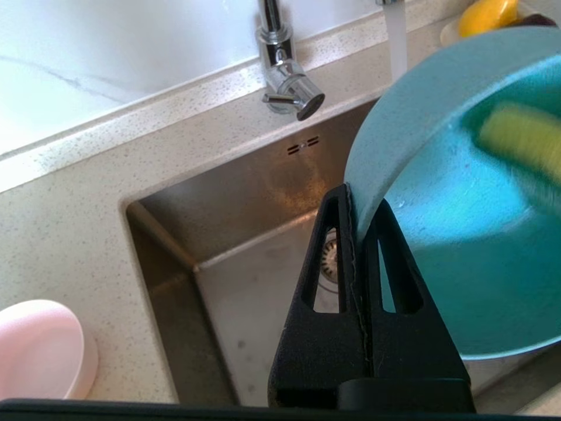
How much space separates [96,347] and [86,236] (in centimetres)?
14.0

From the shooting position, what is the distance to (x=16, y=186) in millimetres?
511

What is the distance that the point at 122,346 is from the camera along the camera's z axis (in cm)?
38.6

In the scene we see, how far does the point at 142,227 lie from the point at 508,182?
441mm

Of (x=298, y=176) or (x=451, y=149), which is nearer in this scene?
(x=451, y=149)

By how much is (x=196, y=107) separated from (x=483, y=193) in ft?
1.423

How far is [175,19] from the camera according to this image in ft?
1.436

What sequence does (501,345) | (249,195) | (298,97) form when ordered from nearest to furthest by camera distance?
(501,345), (298,97), (249,195)

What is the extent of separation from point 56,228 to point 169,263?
0.146m

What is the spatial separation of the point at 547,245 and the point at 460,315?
5.4 cm

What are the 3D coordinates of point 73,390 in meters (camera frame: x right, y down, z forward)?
(-0.174, 0.152, 0.331)

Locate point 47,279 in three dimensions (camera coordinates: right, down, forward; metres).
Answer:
(-0.255, 0.076, 0.435)

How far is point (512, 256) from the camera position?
0.175 meters

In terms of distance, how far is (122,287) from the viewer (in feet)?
1.374

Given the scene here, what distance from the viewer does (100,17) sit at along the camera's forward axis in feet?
1.332

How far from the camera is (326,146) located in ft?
1.782

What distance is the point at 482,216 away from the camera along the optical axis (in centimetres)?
18.1

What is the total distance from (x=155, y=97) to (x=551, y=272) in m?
0.476

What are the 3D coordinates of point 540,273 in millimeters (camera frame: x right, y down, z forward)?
(121, 29, 165)

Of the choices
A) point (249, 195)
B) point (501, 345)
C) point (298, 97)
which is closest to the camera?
point (501, 345)

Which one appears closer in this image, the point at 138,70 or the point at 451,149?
the point at 451,149

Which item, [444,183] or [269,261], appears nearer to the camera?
[444,183]

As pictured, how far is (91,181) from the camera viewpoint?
0.500 meters
